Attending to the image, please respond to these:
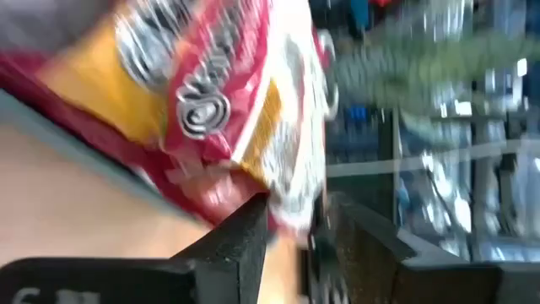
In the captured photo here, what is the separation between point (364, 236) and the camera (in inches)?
2.89

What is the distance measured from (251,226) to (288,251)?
35.0 cm

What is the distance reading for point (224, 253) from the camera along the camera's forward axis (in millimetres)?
60

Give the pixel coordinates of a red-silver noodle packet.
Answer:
(229,101)

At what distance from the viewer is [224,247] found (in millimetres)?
63

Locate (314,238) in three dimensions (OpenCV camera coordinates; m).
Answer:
(0.071, 0.141, 0.462)

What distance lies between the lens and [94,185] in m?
0.151

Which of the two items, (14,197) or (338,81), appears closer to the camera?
(14,197)

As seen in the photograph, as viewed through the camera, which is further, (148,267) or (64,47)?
(64,47)

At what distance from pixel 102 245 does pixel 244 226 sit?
0.124 meters

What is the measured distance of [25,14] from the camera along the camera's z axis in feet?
0.386

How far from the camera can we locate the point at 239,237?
0.223ft

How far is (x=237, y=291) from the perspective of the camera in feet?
0.192

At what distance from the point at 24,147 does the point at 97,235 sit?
0.058 m

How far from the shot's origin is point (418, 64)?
264mm

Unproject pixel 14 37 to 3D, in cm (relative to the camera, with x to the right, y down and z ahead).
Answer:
(-10.9, -5.0, 11.5)

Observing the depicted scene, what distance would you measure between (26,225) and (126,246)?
0.181 feet

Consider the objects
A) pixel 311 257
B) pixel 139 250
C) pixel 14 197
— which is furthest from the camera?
pixel 311 257
